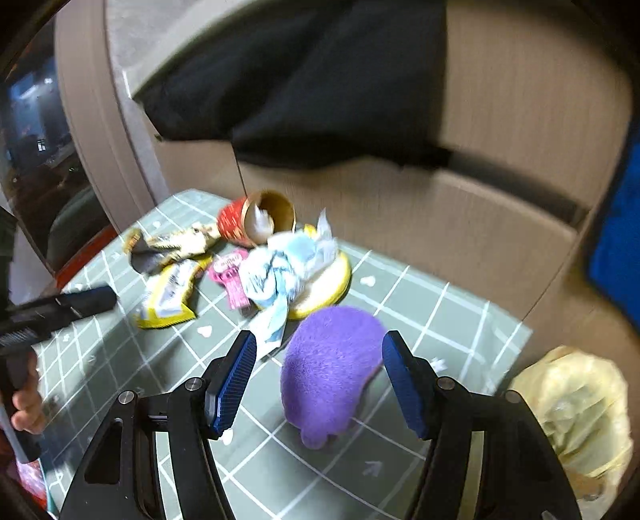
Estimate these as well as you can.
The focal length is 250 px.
Estimate how far from the lens pixel (493, 298) is. A rough figure will do.
0.20 metres
what depth is pixel (107, 255) at
A rough figure will do.
0.33 metres
If you measured straight from pixel (107, 255) to the fuzzy rounded purple sponge near (330, 376) with a ruler, what would you get? A rough figure will do.
0.45 metres
checking depth order, the yellow-rimmed disc near (332, 288) or the fuzzy rounded purple sponge near (330, 376) nearer the camera?
The fuzzy rounded purple sponge
Is pixel (227, 469) more in the foreground than pixel (199, 334)?
Yep
